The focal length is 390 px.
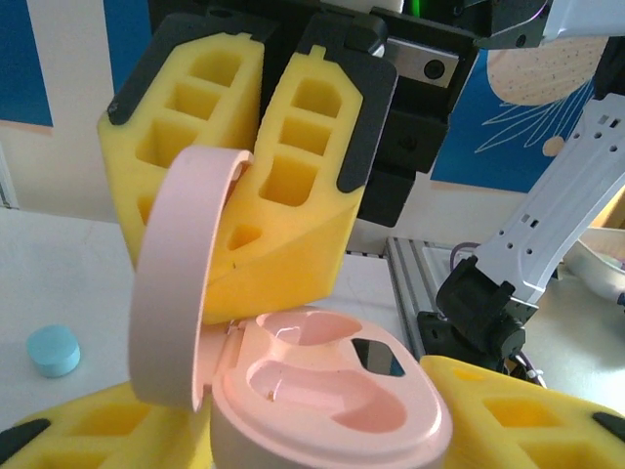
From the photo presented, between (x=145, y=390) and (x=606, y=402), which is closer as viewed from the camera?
(x=145, y=390)

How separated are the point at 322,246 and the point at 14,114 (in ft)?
2.558

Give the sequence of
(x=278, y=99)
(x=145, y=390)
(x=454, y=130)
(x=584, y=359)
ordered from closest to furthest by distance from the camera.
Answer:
(x=145, y=390), (x=278, y=99), (x=584, y=359), (x=454, y=130)

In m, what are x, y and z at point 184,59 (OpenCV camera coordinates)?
(-0.030, -0.040, 0.088)

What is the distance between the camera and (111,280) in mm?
527

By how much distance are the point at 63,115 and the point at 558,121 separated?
32.07 inches

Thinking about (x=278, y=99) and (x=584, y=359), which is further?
(x=584, y=359)

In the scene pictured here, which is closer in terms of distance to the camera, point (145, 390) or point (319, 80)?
point (145, 390)

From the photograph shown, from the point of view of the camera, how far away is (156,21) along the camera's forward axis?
0.118 metres

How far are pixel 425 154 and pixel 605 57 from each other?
0.335 m

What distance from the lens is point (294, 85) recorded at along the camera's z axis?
0.285ft

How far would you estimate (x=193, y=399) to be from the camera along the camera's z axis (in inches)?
2.39

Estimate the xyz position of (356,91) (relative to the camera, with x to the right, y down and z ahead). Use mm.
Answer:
(10, -33, 88)

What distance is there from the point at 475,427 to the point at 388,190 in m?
0.089

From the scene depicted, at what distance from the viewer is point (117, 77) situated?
23.77 inches

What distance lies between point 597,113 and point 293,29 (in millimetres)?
348

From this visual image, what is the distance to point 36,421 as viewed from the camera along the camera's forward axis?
2.58 inches

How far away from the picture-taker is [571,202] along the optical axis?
0.343 metres

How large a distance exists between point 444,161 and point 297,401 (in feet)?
2.133

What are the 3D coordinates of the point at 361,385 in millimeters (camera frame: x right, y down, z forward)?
(9, 28, 70)

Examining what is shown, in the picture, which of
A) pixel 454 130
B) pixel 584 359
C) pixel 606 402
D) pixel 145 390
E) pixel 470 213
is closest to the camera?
pixel 145 390

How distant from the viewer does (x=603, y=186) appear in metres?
0.331

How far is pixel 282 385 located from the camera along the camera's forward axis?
68 millimetres
